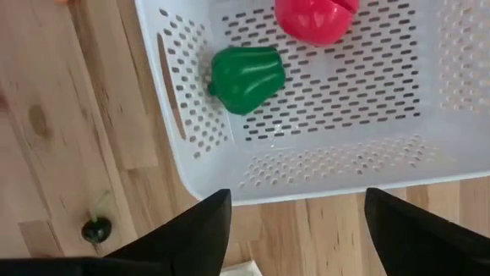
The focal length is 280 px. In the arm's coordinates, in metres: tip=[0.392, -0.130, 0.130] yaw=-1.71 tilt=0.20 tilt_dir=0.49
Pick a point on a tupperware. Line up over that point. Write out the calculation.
Tupperware: pixel (339, 161)
Spot straight below the gripper: (305, 144)
Offset right in the image: about 0.025 m
Offset up in the image: about -0.006 m
Image right, in the arm's axes = (cos(yaw), sin(yaw)) = (cos(-1.71), sin(-1.71)) = (-0.139, -0.990)
Image up, in the arm's axes = (-sin(yaw), cos(yaw)) = (0.990, -0.139)
Move = offset right * image right + offset up * image up = 0.025 * (-0.139, -0.990) + (-0.006) * (0.990, -0.139) = (-0.009, -0.024) m
Target = tip + move = (0.392, -0.130) + (-0.009, -0.024) = (0.383, -0.154) m
Length of the move = sqrt((-0.009)^2 + (-0.024)^2) = 0.026 m
Lined up to begin with (within 0.02 m)? 0.026 >= 0.02, so no
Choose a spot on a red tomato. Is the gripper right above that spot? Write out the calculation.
Red tomato: pixel (314, 19)
Spot straight below the gripper: (305, 144)
Offset right in the image: about 0.004 m
Offset up in the image: about 0.087 m
Image right, in the arm's axes = (cos(yaw), sin(yaw)) = (cos(-1.71), sin(-1.71)) = (-0.139, -0.990)
Image up, in the arm's axes = (-sin(yaw), cos(yaw)) = (0.990, -0.139)
Move = offset right * image right + offset up * image up = 0.004 * (-0.139, -0.990) + 0.087 * (0.990, -0.139) = (0.086, -0.016) m
Target = tip + move = (0.392, -0.130) + (0.086, -0.016) = (0.478, -0.146) m
Length of the move = sqrt(0.086^2 + (-0.016)^2) = 0.087 m
Lined up (within 0.02 m)? 0.087 >= 0.02, so no
